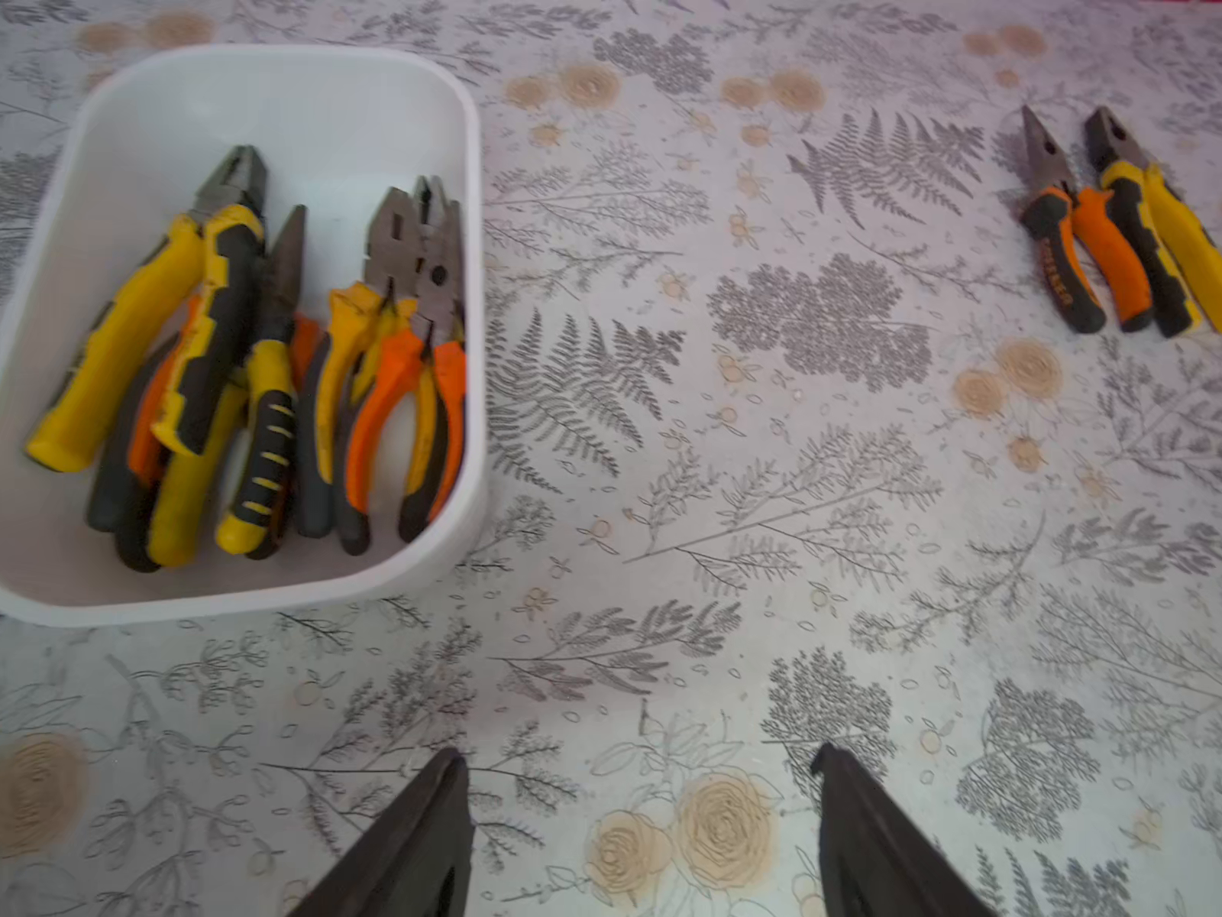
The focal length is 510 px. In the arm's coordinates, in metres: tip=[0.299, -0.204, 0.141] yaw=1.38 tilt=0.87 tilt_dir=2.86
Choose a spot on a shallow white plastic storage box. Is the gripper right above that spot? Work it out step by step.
Shallow white plastic storage box: pixel (259, 103)
Spot straight below the gripper: (626, 732)
Error right in the image: about -0.187 m
Error up in the image: about 0.267 m
Image right, in the arm's axes = (cos(yaw), sin(yaw)) = (cos(1.38), sin(1.38)) = (0.190, 0.982)
Image up, in the arm's axes = (-sin(yaw), cos(yaw)) = (-0.982, 0.190)
Move = error right * image right + error up * image up = -0.187 * (0.190, 0.982) + 0.267 * (-0.982, 0.190) = (-0.298, -0.133) m
Target = tip + move = (0.299, -0.204) + (-0.298, -0.133) = (0.001, -0.337) m
Distance to move = sqrt((-0.298)^2 + (-0.133)^2) = 0.326 m
Lined up (within 0.02 m)? 0.326 >= 0.02, so no
